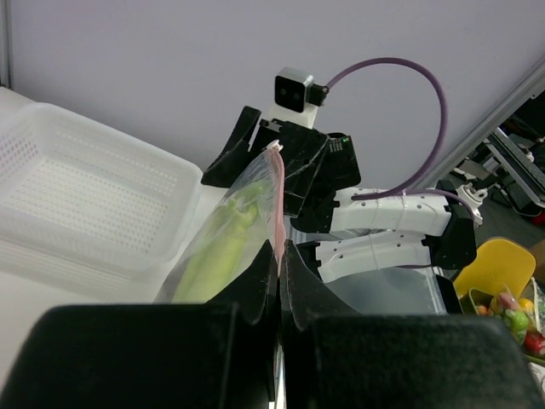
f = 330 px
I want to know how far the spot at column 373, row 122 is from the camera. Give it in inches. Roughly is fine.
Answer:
30 inches
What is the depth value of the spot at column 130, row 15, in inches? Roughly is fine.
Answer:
27 inches
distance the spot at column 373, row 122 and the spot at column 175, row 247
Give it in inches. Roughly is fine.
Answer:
20 inches
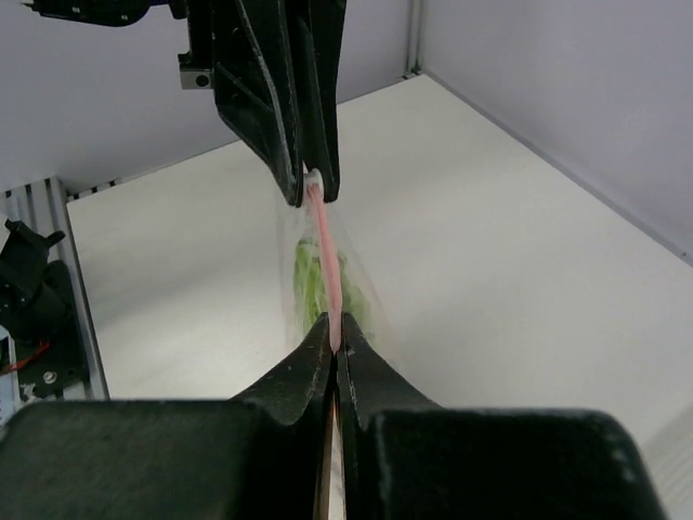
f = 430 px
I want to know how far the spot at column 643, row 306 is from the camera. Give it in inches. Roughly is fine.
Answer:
20 inches
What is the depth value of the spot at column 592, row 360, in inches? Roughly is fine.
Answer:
19 inches
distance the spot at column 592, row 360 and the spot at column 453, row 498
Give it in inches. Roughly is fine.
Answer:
21 inches
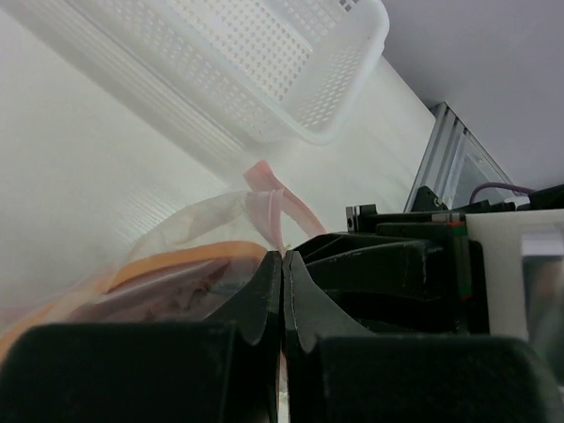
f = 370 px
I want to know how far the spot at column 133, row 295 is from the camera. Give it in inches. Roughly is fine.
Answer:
9 inches
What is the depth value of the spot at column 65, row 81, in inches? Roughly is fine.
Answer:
13 inches
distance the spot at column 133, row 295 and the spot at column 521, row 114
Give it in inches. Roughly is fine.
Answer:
28 inches
